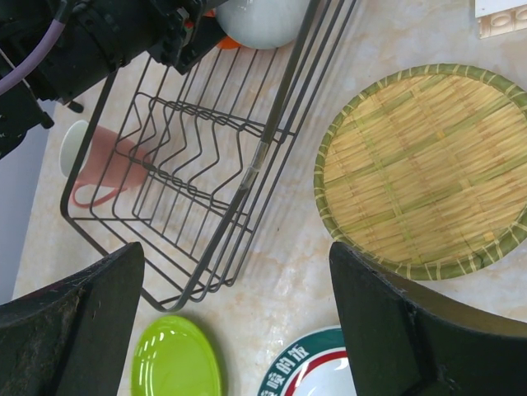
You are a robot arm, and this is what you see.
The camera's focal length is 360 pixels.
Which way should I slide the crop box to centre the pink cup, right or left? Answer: Left
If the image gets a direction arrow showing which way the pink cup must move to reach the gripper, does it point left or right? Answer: Right
